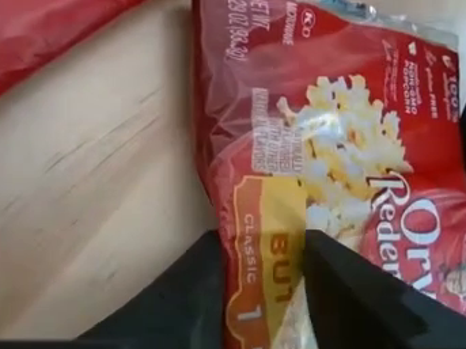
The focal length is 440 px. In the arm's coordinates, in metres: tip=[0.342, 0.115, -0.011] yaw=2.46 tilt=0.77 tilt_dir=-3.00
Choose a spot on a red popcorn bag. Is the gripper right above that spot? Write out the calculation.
Red popcorn bag: pixel (328, 78)
Spot straight below the gripper: (257, 244)
Error right in the picture ≈ 0.006 m
Error up in the picture ≈ 0.040 m
Picture right, in the arm's axes = (cos(yaw), sin(yaw)) = (cos(2.46), sin(2.46)) = (-0.777, 0.630)
Picture up, in the arm's axes = (-sin(yaw), cos(yaw)) = (-0.630, -0.777)
Move = error right × picture right + error up × picture up = 0.006 × (-0.777, 0.630) + 0.040 × (-0.630, -0.777) = (-0.030, -0.027) m
Goal = tip + move = (0.342, 0.115) + (-0.030, -0.027) = (0.312, 0.088) m
Length of the move = √((-0.030)² + (-0.027)²) = 0.040 m
Lined up (within 0.02 m)? 0.040 ≥ 0.02, so no
